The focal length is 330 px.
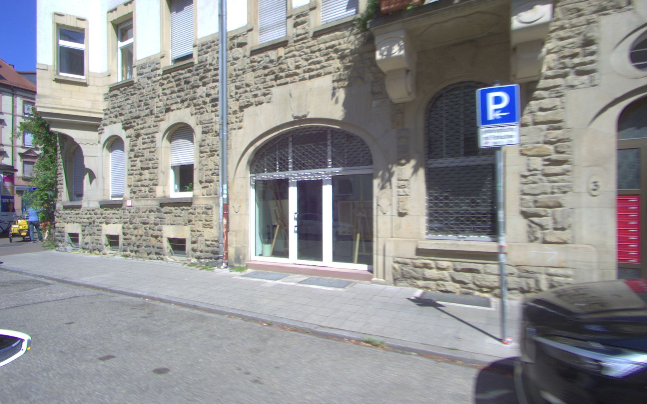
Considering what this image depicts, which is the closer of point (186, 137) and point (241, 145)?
point (241, 145)

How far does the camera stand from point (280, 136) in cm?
817

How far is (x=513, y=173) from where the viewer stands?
5485 mm

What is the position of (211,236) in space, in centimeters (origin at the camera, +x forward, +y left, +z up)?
(874, 297, -73)

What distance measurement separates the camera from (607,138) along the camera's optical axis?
495 cm

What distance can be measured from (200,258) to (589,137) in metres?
8.72

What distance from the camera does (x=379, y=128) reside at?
21.6 ft

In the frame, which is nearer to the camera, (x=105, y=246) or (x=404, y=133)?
(x=404, y=133)

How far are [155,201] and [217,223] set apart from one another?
8.61ft

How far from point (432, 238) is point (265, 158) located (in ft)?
17.1

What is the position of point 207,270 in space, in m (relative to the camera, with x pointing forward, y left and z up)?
(8.26, 2.92, -1.50)

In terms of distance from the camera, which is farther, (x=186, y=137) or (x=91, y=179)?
(x=91, y=179)

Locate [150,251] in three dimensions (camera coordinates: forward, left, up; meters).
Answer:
(9.91, 5.19, -1.24)

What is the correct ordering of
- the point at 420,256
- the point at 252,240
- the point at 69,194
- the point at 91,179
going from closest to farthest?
the point at 420,256 → the point at 252,240 → the point at 91,179 → the point at 69,194

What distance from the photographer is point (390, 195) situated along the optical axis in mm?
6492

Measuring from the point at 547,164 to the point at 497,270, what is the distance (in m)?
1.82

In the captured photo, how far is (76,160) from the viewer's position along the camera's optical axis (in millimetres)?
12582

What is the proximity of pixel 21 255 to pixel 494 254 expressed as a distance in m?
14.4

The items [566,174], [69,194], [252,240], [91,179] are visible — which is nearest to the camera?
[566,174]

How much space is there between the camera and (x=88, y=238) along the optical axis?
38.0ft

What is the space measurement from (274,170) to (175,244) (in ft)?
11.7

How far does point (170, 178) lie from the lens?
988 centimetres

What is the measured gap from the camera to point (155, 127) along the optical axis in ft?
32.9
